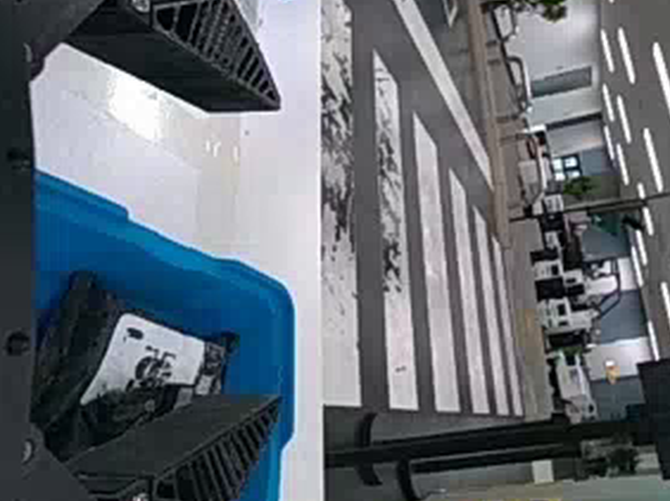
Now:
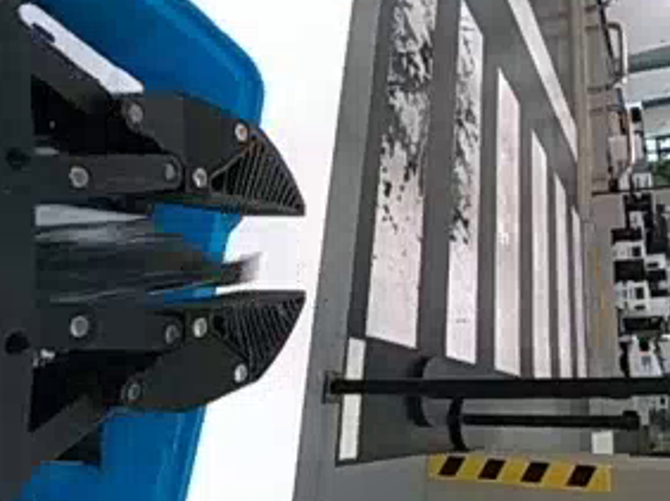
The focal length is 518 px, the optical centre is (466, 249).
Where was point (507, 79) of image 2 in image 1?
[421, 121]
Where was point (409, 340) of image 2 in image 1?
[354, 400]
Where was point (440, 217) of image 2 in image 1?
[373, 271]
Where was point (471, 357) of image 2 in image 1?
[413, 404]
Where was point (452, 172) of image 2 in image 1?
[380, 223]
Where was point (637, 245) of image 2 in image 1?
[555, 264]
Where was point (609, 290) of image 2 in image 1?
[533, 310]
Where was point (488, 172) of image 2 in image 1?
[413, 218]
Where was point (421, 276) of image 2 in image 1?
[360, 332]
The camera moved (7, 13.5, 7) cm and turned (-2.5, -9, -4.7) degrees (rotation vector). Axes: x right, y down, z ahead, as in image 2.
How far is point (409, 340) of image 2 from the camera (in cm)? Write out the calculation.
In image 1: (354, 400)
Lens distortion: small
Corrected for the turn = (354, 400) rotated by (2.5, 9, 4.7) degrees = (427, 367)
Parallax in y = 367 − 340 = 27 px
Pixels from centre = 367 − 249 = 118 px
Depth = (focal length × move down − pixels from centre × move ahead) / parallax = (518 × 13.5 − 118 × 7) / 27 = (6993 − 826) / 27 = 6167 / 27 = 228.4 cm
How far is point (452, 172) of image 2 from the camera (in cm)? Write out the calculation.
In image 1: (380, 223)
Lens distortion: small
Corrected for the turn = (380, 223) rotated by (2.5, 9, 4.7) degrees = (465, 197)
Parallax in y = 197 − 172 = 25 px
Pixels from centre = 197 − 249 = -52 px
Depth = (focal length × move down − pixels from centre × move ahead) / parallax = (518 × 13.5 − (-52) × 7) / 25 = (6993 − (-364)) / 25 = 7357 / 25 = 294.3 cm
